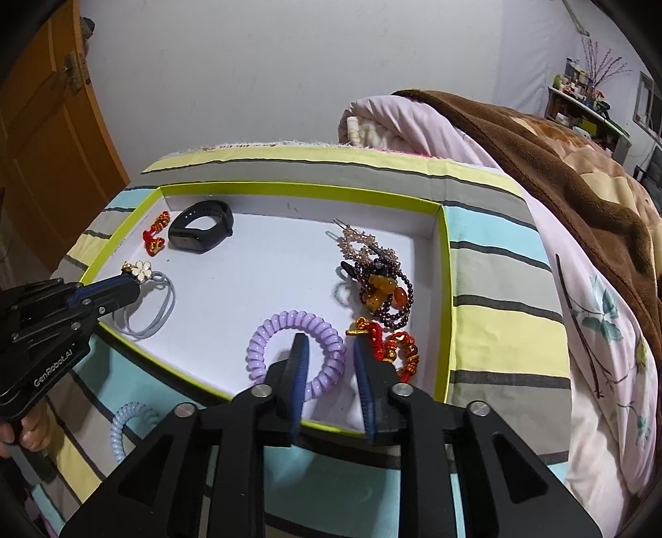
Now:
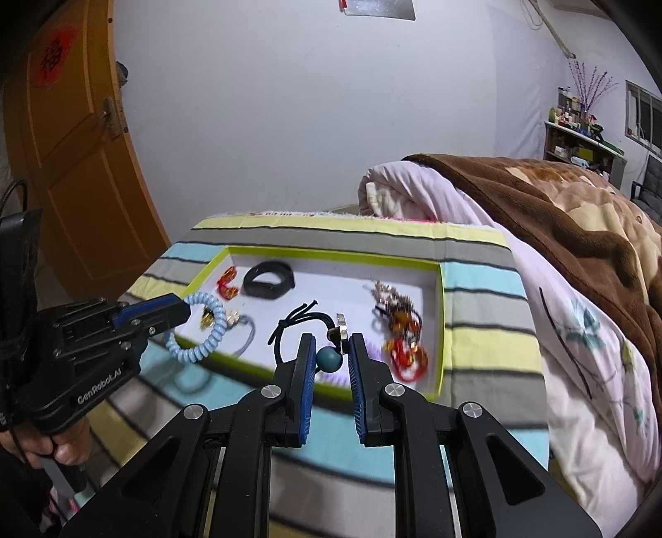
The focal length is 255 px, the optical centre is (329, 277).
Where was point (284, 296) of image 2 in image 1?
[216, 248]
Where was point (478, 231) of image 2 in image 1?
[486, 174]
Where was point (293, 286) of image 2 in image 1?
[229, 233]
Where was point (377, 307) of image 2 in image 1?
[344, 264]
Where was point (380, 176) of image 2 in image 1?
[363, 109]
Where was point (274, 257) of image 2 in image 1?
[212, 194]
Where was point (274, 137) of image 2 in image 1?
[251, 76]
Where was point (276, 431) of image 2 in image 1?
on the gripper
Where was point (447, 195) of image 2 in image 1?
[444, 133]
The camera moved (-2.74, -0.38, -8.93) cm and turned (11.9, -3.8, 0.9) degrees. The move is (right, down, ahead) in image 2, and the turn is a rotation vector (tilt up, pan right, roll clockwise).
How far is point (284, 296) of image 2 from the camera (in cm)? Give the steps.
In image 1: (216, 248)
Lens distortion: too large to triangulate
Depth by eye ≈ 29.2 cm
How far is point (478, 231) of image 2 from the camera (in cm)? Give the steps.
In image 1: (486, 174)
Lens distortion: too large to triangulate
Depth by eye ≈ 34.1 cm
